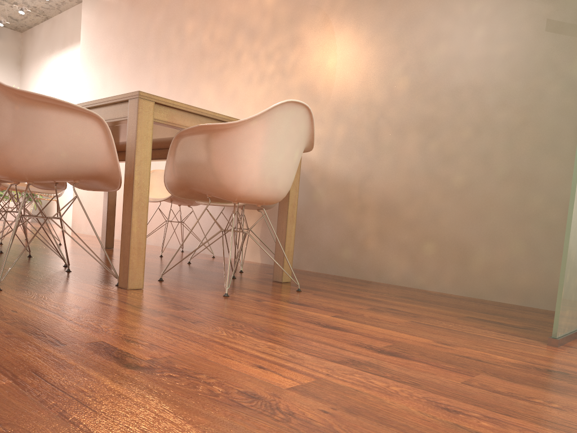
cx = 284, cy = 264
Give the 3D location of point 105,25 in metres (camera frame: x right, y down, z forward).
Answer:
(-2.03, -2.71, 5.63)

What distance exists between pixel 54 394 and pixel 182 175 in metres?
1.59

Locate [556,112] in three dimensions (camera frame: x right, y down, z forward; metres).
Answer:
(1.39, -0.78, 2.53)

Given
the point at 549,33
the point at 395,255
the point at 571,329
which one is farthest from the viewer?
the point at 395,255

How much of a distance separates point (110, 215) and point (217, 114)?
2141mm

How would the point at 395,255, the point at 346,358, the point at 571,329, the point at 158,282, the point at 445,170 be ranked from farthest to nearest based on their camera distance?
the point at 395,255 → the point at 445,170 → the point at 158,282 → the point at 571,329 → the point at 346,358

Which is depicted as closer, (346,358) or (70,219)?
(346,358)

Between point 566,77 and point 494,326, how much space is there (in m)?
1.44

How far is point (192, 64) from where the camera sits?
4560mm

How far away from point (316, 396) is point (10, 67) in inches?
405

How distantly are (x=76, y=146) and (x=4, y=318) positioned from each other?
0.83 meters

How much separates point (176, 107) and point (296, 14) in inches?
80.7

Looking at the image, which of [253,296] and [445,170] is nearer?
[253,296]

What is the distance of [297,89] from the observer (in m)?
3.71

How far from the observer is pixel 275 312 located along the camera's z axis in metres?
1.84

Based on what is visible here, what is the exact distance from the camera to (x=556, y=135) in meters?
2.54

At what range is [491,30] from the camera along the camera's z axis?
9.04 ft

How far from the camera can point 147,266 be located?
303 centimetres

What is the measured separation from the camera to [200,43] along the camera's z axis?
4.48 meters

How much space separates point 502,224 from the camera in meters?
2.72

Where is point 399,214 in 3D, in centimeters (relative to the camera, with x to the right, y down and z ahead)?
(72, -32, 314)

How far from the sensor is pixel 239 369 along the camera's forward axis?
3.61ft

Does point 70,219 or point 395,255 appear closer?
point 395,255
